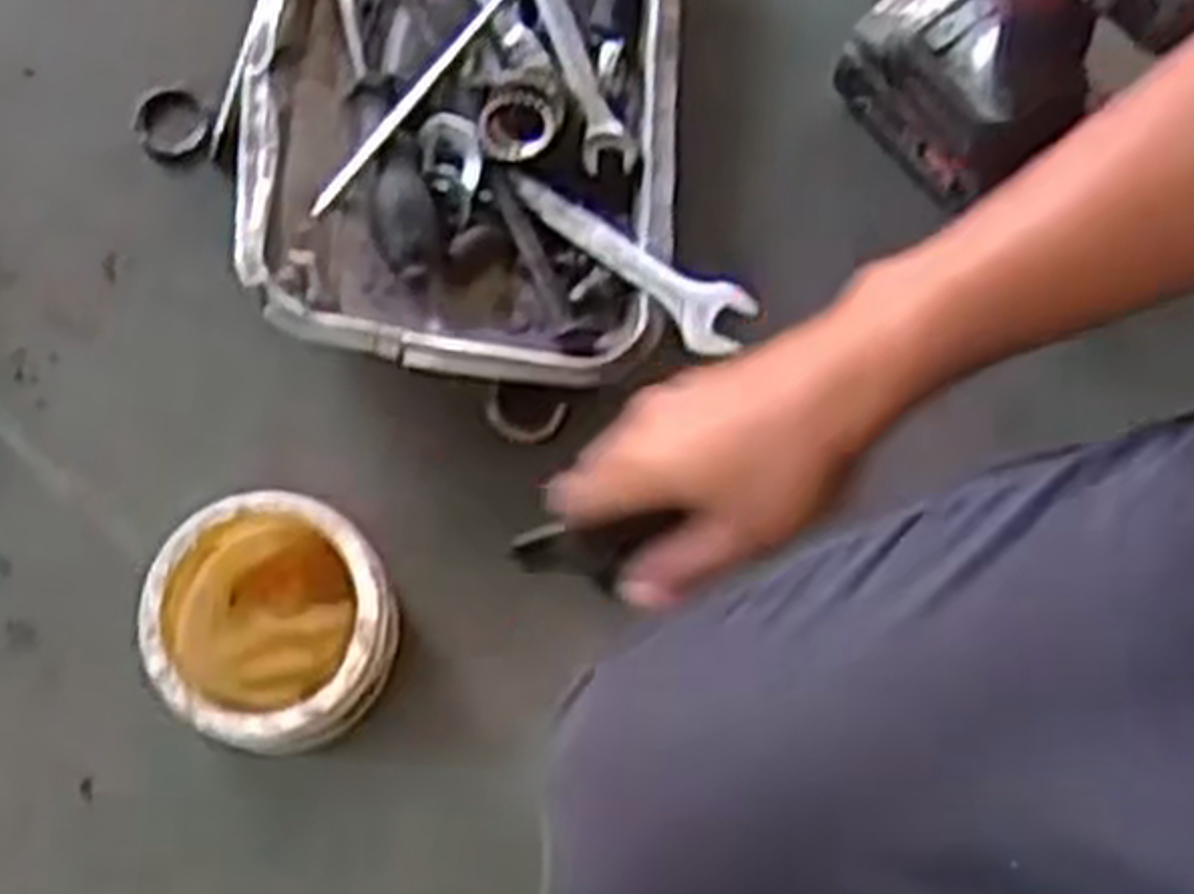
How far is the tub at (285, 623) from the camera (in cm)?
71.8
